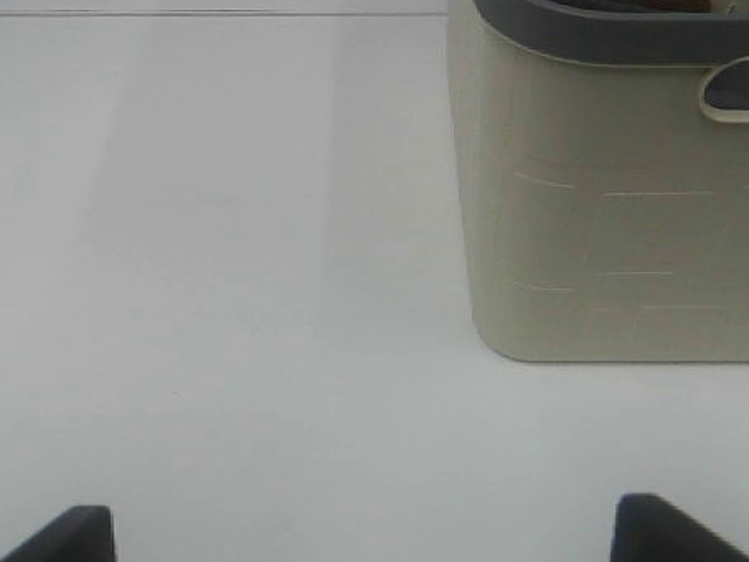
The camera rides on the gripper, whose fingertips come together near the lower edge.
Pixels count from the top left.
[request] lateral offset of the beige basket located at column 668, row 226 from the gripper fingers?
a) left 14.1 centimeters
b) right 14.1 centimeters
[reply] b
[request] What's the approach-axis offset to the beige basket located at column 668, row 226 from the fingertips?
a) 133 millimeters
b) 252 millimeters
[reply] b
